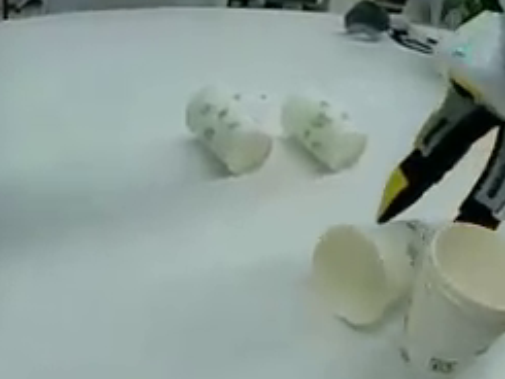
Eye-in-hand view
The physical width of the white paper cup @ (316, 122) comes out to 5.8 cm.
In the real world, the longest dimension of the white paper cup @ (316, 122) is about 10.7 cm.
